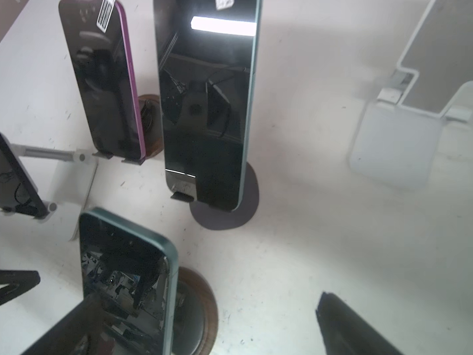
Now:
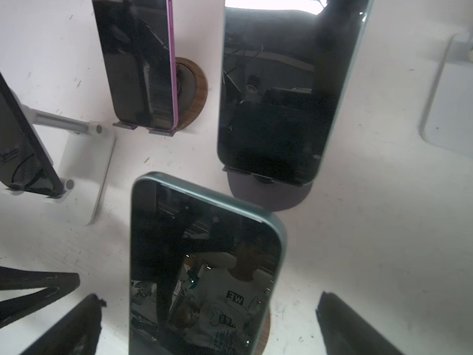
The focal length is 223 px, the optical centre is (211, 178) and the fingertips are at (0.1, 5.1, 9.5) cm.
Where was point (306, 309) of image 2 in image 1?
[248, 315]
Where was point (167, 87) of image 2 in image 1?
[133, 125]
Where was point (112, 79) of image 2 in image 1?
[91, 116]
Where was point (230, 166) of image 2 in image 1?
[176, 195]
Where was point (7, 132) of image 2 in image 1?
out of view
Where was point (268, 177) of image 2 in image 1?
[206, 203]
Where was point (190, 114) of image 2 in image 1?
[160, 144]
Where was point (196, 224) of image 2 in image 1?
[121, 247]
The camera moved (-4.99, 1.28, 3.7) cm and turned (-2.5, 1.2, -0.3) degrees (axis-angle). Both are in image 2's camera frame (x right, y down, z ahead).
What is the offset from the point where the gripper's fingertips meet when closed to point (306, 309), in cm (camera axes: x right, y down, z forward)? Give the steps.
Match in image 1: (248, 315)
Lens distortion: small
With the camera's turn undone = (248, 315) rotated by (2.5, -1.2, 0.3) degrees = (242, 302)
Disparity in x = 242 - 306 = -64 px
Pixels from centre = 242 - 211 = 31 px
Depth = (focal length * move right - pixels from centre * move ahead) / disparity = (223 * (-4.99) - 31 * 3.7) / (-64) = (-1112.77 - 114.7) / (-64) = -1227.47 / (-64) = 19.2 cm
Right of the camera ≈ 8.2 cm
Down from the camera ≈ 10.6 cm
Offset = (right, down, depth) - fingertips = (8.2, 10.6, 19.2) - (0.1, 5.1, 9.5) = (8.1, 5.5, 9.7) cm
Between the fingers? no
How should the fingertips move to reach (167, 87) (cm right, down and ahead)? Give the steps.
Match in image 1: (133, 125)
Lens distortion: small
With the camera's turn undone = (133, 125) rotated by (2.5, -1.2, 0.3) degrees = (127, 114)
Disparity in x = 127 - 167 = -40 px
Pixels from centre = 127 - 211 = -84 px
Depth = (focal length * move right - pixels from centre * move ahead) / disparity = (223 * (-4.99) - (-84) * 3.7) / (-40) = (-1112.77 - (-310.8)) / (-40) = -801.97 / (-40) = 20.0 cm
Right of the camera ≈ -3.9 cm
Down from the camera ≈ -7.6 cm
Offset = (right, down, depth) - fingertips = (-3.9, -7.6, 20.0) - (0.1, 5.1, 9.5) = (-4.0, -12.7, 10.5) cm
Between the fingers? no
